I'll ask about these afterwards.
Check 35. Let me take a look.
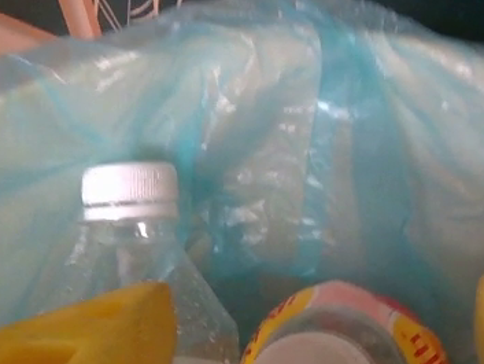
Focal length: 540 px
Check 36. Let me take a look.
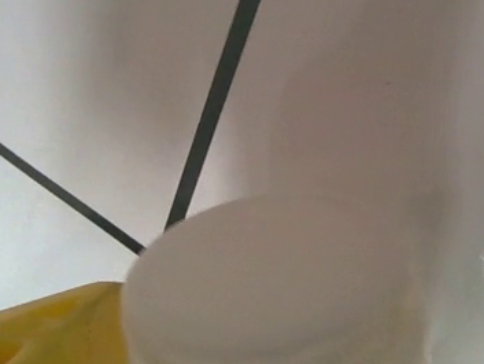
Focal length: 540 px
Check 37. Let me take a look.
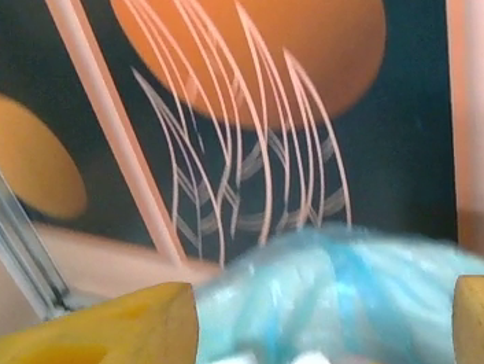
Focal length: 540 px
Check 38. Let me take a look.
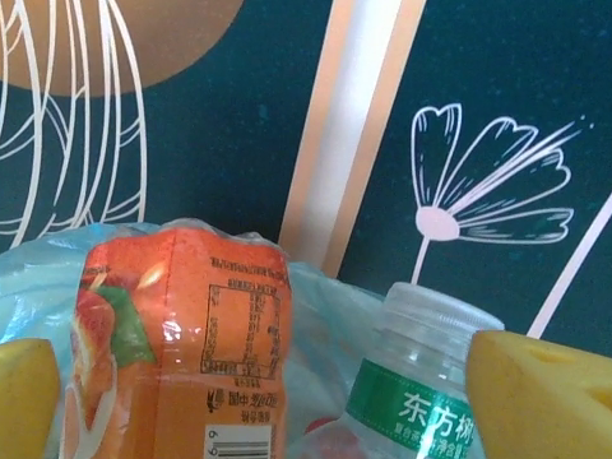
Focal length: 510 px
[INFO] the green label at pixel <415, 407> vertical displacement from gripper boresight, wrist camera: 0.061 m down
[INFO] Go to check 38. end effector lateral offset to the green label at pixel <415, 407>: 0.050 m to the right
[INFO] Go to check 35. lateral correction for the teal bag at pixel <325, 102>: 0.003 m to the right
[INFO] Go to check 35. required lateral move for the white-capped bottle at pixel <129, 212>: left
